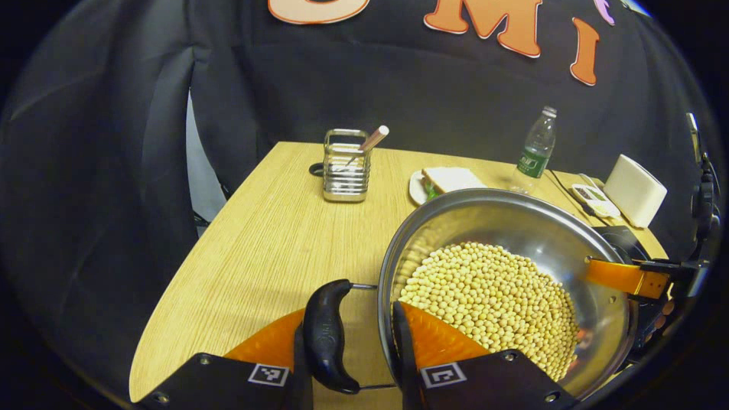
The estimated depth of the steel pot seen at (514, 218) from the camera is 0.248 meters.
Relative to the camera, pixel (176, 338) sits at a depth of 0.156 meters.
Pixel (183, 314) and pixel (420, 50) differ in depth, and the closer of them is pixel (183, 314).
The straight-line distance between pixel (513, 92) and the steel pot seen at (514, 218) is 0.542 meters.
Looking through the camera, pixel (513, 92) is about 0.537 meters away.
